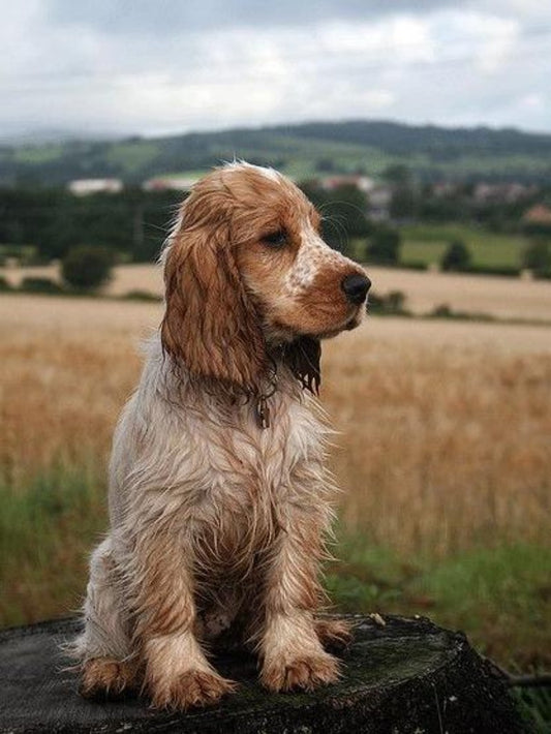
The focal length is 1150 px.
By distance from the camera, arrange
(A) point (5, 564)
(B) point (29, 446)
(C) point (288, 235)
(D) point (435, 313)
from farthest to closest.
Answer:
1. (D) point (435, 313)
2. (B) point (29, 446)
3. (A) point (5, 564)
4. (C) point (288, 235)

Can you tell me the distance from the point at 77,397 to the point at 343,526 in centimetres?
668

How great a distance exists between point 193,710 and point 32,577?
4.98m

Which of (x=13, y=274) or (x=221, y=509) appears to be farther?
(x=13, y=274)

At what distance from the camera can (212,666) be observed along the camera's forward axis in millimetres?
5000

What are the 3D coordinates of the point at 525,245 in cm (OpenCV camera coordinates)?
(1707, -829, 7875)

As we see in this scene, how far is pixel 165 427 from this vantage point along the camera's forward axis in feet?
15.0

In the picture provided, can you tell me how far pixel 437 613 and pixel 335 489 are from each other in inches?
170

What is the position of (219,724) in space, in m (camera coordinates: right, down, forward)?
(-0.21, 1.35, 4.38)

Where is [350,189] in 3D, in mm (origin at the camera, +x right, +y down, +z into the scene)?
(1204, -2828, 18406)

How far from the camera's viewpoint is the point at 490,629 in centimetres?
867

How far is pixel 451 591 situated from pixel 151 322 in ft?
15.3

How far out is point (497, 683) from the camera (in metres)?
5.35

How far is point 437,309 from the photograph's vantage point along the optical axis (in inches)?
2077

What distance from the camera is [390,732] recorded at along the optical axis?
467 cm

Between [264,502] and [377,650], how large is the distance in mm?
1172

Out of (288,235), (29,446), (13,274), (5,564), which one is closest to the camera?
(288,235)

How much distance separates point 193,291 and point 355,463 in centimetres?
807

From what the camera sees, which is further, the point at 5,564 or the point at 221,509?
the point at 5,564

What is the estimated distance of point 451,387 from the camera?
757 inches

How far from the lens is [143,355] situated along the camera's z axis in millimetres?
4934

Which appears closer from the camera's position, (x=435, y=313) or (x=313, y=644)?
(x=313, y=644)

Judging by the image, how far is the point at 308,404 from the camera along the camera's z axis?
4.87 metres
